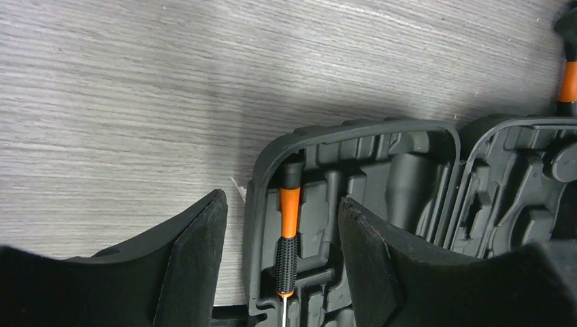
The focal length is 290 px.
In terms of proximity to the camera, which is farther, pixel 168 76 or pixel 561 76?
pixel 561 76

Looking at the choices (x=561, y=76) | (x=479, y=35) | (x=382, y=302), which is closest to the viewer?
(x=382, y=302)

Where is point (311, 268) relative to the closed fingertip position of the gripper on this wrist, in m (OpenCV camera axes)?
(0.018, 0.051, 0.045)

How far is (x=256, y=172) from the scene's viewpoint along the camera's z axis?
0.156 meters

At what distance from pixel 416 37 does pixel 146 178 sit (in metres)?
0.190

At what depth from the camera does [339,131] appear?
157 mm

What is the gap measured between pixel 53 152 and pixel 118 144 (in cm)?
3.2

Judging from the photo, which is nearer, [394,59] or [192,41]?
[192,41]

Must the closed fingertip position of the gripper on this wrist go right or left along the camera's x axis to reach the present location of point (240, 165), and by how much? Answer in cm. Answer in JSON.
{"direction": "left", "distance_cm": 2.8}

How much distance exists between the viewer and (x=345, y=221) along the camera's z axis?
0.411 ft

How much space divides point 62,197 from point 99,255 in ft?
0.425

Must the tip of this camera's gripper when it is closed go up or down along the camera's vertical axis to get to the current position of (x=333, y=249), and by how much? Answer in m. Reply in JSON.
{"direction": "down", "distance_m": 0.039}

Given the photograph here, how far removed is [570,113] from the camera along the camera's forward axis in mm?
234

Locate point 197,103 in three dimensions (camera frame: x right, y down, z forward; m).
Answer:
(-0.052, -0.035, 0.167)

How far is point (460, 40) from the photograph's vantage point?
198 mm

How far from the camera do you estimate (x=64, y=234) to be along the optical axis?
17.4 centimetres

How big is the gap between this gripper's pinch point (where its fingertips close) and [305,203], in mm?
21

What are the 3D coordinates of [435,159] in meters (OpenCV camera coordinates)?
(0.103, -0.003, 0.204)

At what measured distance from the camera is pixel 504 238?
0.260 meters

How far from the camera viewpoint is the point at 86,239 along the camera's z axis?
0.179 metres

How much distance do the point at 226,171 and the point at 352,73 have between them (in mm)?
101

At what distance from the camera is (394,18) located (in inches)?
7.07

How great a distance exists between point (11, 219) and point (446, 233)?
28.4 centimetres

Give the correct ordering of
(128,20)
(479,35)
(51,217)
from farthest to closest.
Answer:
(479,35) > (51,217) > (128,20)

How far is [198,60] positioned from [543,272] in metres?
0.163

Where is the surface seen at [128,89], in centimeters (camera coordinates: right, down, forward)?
(-8.5, -3.9, 15.5)

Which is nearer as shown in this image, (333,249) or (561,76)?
(333,249)
